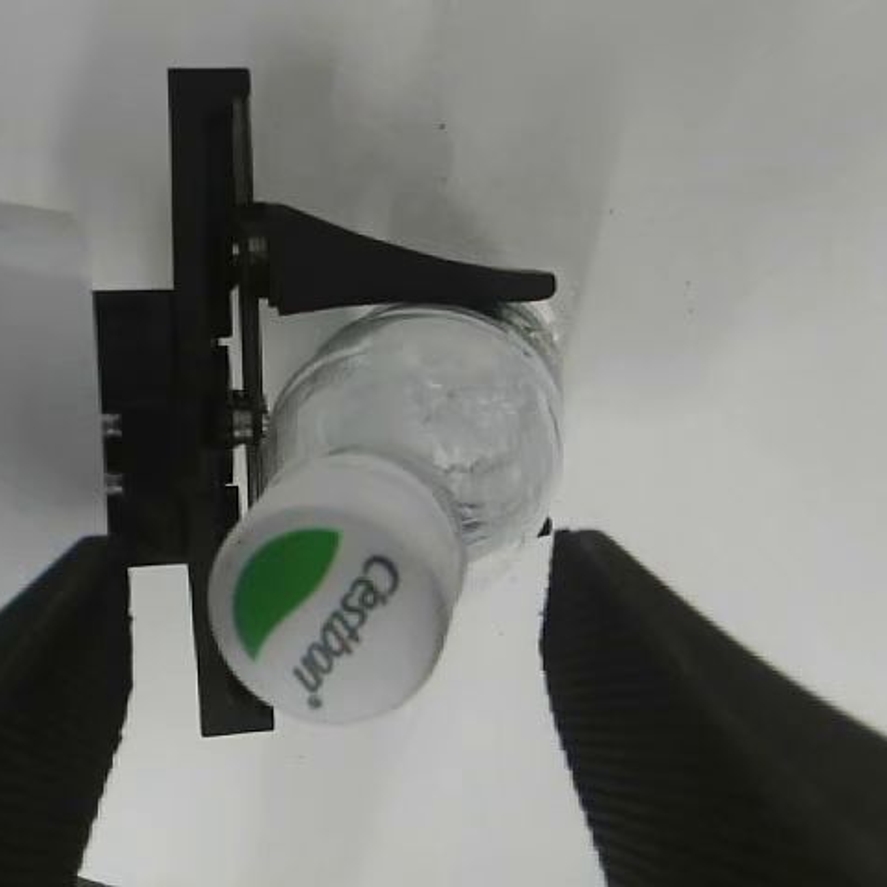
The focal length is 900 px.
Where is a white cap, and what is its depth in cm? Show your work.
Position in the image: (337, 577)
Edges: (292, 714), (377, 458)
Apparent size = sqrt((377 - 292)^2 + (714 - 458)^2) = 270 px
True size ≈ 3.7 cm
Depth = focal length * true size / apparent size = 900 * 3.7 / 270 = 12.3 cm
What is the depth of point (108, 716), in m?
0.110
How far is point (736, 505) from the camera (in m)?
0.297
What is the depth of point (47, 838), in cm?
9.1
